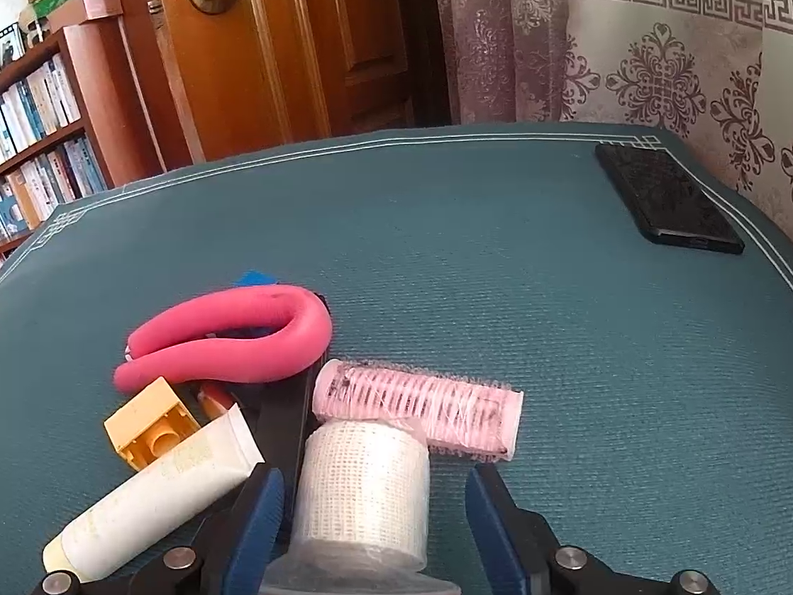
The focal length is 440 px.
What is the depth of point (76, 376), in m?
0.214
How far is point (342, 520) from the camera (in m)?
0.105
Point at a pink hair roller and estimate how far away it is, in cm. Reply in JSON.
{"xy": [420, 409], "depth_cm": 13.7}
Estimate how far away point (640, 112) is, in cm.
34.2
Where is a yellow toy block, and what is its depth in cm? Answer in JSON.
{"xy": [151, 423], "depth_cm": 14.1}
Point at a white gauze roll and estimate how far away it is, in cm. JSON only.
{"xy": [364, 500], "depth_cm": 10.8}
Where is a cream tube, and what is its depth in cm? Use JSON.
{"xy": [151, 509], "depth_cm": 12.5}
